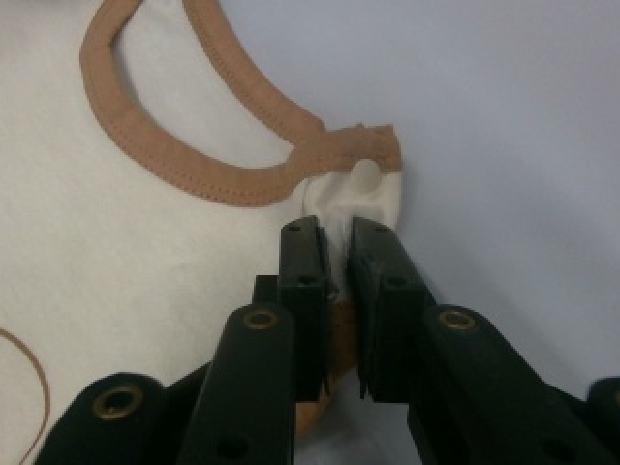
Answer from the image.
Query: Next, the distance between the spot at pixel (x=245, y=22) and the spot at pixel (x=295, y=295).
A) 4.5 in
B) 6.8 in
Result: A) 4.5 in
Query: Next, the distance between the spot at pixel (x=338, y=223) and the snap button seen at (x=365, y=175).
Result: 0.5 in.
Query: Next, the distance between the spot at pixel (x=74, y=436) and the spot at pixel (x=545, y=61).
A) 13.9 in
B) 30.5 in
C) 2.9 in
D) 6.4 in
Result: D) 6.4 in
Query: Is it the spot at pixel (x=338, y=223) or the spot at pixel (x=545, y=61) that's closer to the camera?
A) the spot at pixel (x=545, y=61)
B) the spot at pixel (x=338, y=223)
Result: B) the spot at pixel (x=338, y=223)
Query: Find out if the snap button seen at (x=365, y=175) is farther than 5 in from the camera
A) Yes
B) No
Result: B) No
